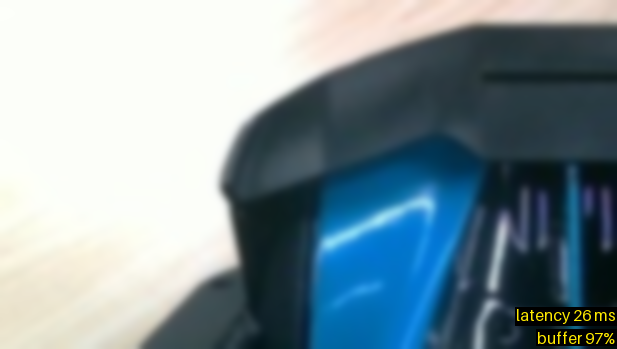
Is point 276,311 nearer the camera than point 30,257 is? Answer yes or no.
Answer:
Yes.
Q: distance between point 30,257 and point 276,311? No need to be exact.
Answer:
7 in.
